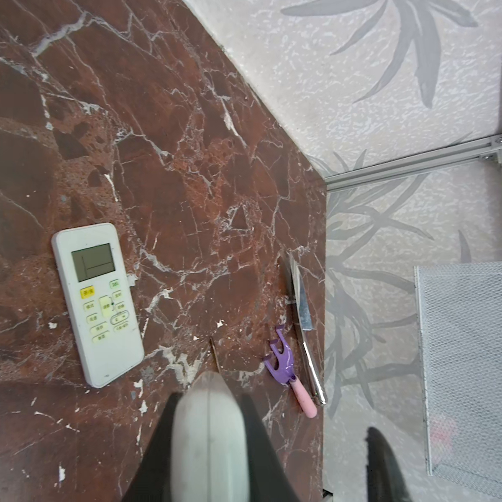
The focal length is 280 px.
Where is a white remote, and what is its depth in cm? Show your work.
Pixel: (85, 246)
Opposite edges: (81, 227), (116, 377)
Apparent size = √((116 - 81)² + (377 - 227)²) = 154 px
Physical size ≈ 12.9 cm
Depth = focal length × physical size / apparent size = 280 × 12.9 / 154 = 23.5 cm
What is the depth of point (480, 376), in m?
0.50
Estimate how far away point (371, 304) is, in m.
0.69
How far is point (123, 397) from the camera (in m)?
0.28
